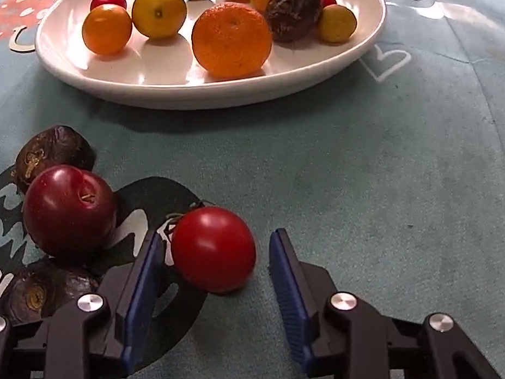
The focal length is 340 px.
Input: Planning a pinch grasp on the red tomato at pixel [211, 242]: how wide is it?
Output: 31mm.
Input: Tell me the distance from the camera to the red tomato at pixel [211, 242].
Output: 108mm.
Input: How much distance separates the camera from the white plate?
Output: 200mm.
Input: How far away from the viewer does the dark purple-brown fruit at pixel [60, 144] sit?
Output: 148mm.
